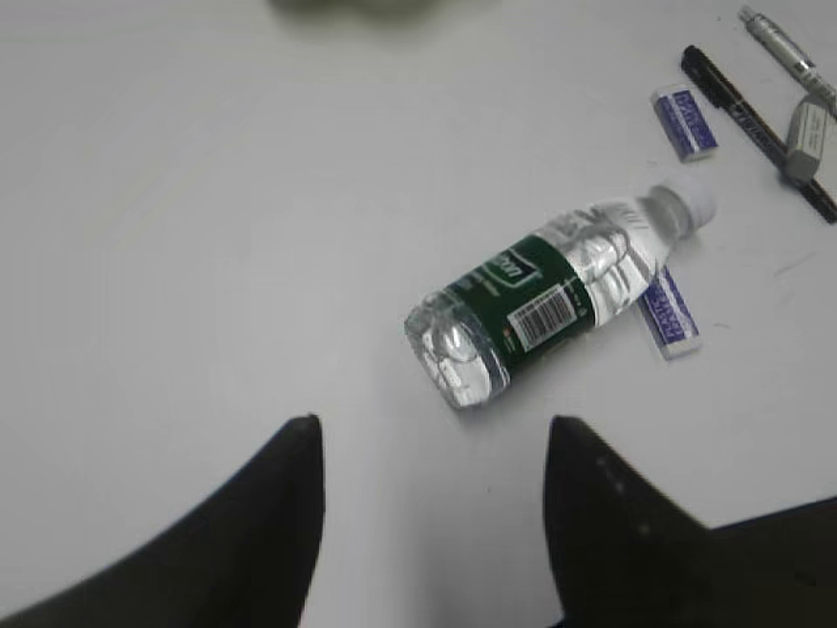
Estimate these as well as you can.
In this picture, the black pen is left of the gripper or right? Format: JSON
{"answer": "right"}

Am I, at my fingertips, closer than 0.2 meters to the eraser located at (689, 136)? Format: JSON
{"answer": false}

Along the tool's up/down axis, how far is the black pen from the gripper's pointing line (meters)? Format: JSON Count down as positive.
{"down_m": -0.059}

